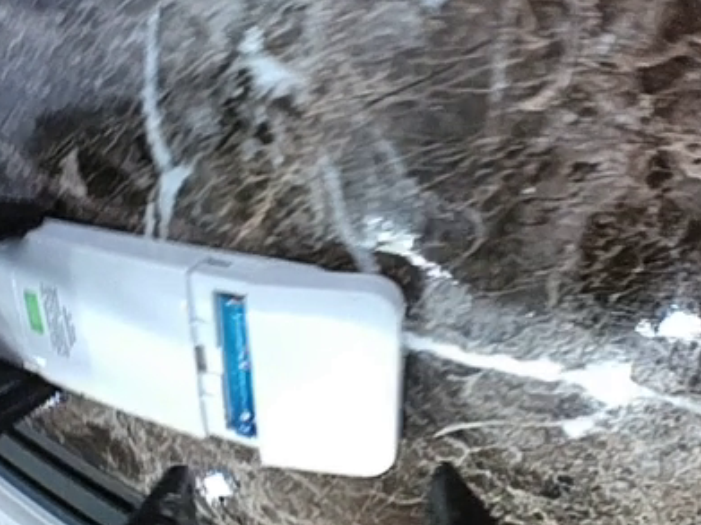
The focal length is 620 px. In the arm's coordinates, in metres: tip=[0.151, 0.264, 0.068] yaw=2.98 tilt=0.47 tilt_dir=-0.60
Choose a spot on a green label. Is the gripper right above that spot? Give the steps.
Green label: pixel (31, 296)
Spot straight below the gripper: (399, 357)
Gap right in the picture ≈ -0.119 m
Gap up in the picture ≈ -0.006 m, ignoring height (the point only appears above the landing spot because of the viewpoint)
Picture right, in the arm's axes = (cos(yaw), sin(yaw)) = (cos(2.98), sin(2.98)) = (-0.987, 0.161)
Picture up, in the arm's axes = (-sin(yaw), cos(yaw)) = (-0.161, -0.987)
Move = gap right * picture right + gap up * picture up = -0.119 * (-0.987, 0.161) + (-0.006) * (-0.161, -0.987) = (0.118, -0.013) m
Goal = tip + move = (0.151, 0.264) + (0.118, -0.013) = (0.269, 0.251) m
Distance to move = sqrt(0.118^2 + (-0.013)^2) = 0.119 m
Lined up (within 0.02 m)? 0.119 >= 0.02, so no
